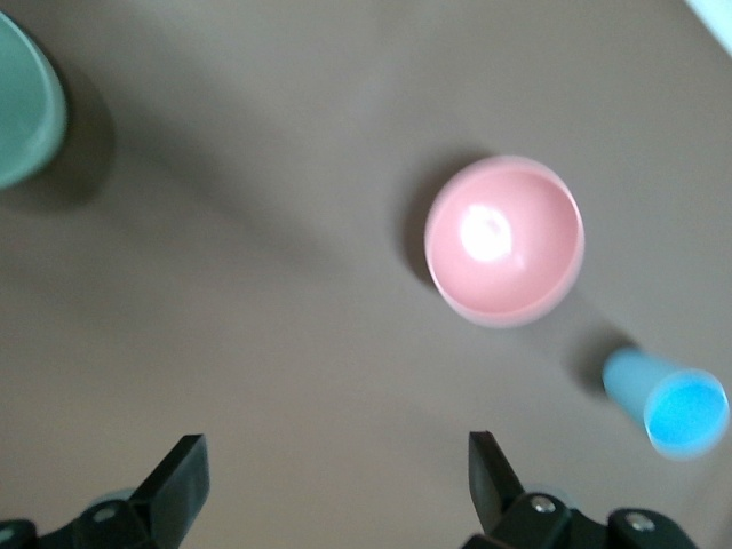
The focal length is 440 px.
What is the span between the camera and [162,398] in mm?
427

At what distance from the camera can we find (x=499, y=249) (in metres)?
0.404

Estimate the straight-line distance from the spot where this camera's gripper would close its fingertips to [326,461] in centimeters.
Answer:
32.4

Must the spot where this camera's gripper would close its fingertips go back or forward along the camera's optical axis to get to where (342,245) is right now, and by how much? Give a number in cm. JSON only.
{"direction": "forward", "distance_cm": 24.3}

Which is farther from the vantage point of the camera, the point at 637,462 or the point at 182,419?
the point at 637,462

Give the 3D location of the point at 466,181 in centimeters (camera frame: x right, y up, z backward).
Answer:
(7.7, 7.5, -35.1)

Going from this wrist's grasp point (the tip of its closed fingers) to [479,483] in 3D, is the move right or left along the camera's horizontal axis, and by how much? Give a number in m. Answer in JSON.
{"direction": "right", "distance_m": 0.045}

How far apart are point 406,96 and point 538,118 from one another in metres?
0.120

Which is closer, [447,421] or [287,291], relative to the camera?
[287,291]

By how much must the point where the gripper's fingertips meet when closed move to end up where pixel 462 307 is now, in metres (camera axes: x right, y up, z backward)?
(0.091, 0.033, -0.216)

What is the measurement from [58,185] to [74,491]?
30.4 centimetres

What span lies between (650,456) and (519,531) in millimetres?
509

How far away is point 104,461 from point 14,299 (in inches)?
7.04

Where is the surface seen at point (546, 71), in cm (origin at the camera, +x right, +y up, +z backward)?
(15.5, 18.0, -38.5)

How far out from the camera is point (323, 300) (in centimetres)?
41.7

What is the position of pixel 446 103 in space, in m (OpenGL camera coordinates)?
(0.068, 0.151, -0.385)

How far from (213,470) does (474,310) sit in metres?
0.309

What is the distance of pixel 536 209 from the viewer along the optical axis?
1.256 feet

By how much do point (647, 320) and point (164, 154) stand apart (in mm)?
490

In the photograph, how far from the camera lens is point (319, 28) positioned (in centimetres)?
36.4

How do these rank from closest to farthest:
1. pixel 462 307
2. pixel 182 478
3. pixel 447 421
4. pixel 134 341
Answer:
pixel 182 478 < pixel 462 307 < pixel 134 341 < pixel 447 421

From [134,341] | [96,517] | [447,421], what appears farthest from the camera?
[447,421]

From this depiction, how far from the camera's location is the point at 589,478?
0.490m

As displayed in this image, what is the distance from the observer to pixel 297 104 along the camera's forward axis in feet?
1.235

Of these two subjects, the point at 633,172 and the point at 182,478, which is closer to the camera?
the point at 182,478

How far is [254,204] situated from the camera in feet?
1.287

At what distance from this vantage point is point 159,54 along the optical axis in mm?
359
